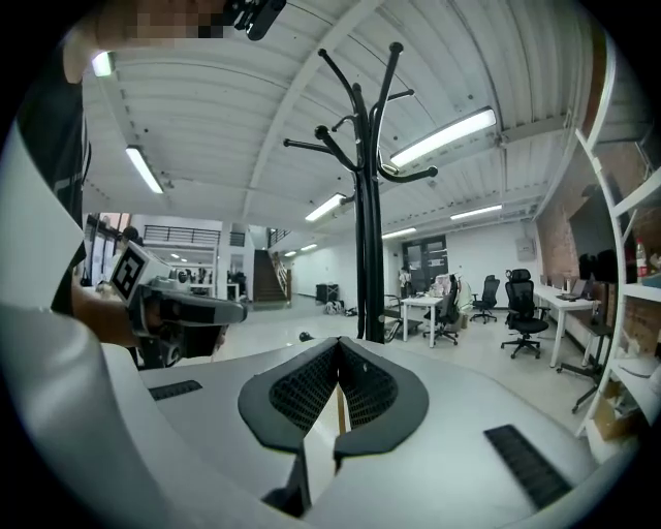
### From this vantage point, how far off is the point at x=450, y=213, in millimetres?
3331 millimetres

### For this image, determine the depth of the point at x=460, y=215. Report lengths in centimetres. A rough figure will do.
292 centimetres

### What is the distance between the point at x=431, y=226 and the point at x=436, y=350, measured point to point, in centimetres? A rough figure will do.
363 centimetres

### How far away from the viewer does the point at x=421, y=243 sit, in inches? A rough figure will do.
206 inches

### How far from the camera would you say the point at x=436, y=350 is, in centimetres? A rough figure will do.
197 centimetres

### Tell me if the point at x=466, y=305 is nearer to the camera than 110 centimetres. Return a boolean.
False

